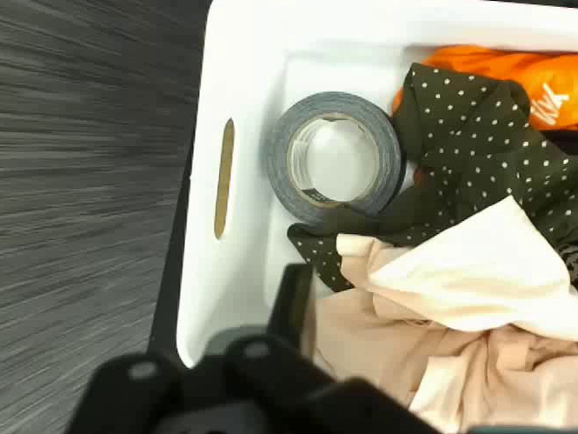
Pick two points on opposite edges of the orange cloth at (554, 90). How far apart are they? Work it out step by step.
Physical span ≈ 5.8 cm
Edge pixels: (552, 129), (557, 56)
Span in pixels = √((557 - 552)² + (129 - 56)²) = 73 px
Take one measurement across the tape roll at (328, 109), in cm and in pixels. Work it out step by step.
Physical span ≈ 11.9 cm
Edge pixels: (267, 168), (399, 144)
Span in pixels = √((399 - 267)² + (168 - 144)²) = 134 px
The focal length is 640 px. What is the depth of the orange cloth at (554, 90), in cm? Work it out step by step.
Distance from the camera = focal length · physical span / span in pixels = 640 · 5.8 / 73 = 50.8 cm
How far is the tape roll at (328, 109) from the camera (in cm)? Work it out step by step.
Distance from the camera = focal length · physical span / span in pixels = 640 · 11.9 / 134 = 56.8 cm
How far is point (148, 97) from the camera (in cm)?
87.7
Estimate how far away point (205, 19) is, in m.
0.985
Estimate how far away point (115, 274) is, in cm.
89.6
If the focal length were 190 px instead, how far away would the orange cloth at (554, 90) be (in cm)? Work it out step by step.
Distance from the camera = focal length · physical span / span in pixels = 190 · 5.8 / 73 = 15.1 cm
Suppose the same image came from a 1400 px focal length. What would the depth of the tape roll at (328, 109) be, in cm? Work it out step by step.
Distance from the camera = focal length · physical span / span in pixels = 1400 · 11.9 / 134 = 124.3 cm
